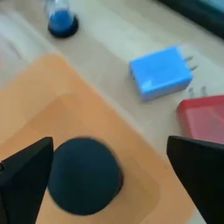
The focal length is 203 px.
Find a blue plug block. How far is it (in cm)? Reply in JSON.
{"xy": [161, 71], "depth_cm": 21.8}
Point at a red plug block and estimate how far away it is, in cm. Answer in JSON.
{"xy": [208, 120], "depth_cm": 19.3}
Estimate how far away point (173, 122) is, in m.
0.22
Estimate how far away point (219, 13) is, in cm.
24.3
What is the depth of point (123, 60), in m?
0.26
